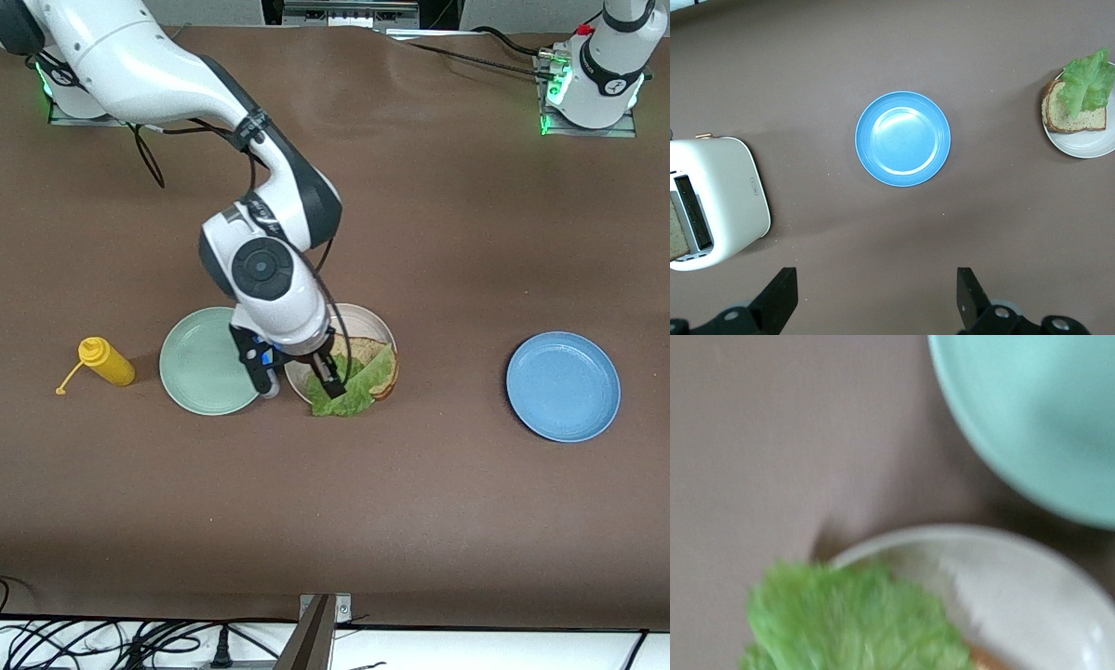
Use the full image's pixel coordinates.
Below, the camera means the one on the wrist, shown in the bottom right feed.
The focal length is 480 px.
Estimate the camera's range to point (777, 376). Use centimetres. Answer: about 24.7 centimetres
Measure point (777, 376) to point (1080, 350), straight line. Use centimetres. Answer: about 14.5 centimetres
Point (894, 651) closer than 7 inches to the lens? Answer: nope
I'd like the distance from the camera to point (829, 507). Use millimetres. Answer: about 253 millimetres
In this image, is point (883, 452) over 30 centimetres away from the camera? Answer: nope
